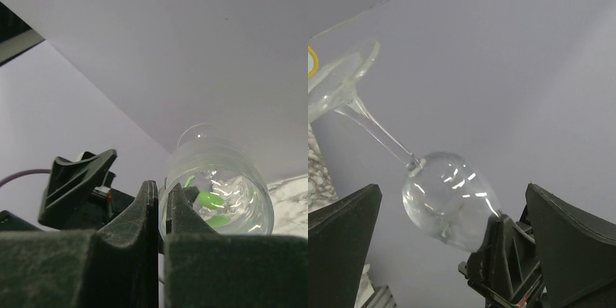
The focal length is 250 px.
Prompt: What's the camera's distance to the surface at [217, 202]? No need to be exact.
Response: 17 centimeters.

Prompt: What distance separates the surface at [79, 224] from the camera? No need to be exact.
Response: 25 centimeters.

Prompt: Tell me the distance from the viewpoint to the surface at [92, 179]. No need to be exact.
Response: 21 centimeters.

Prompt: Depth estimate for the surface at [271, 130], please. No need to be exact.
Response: 70 centimeters.

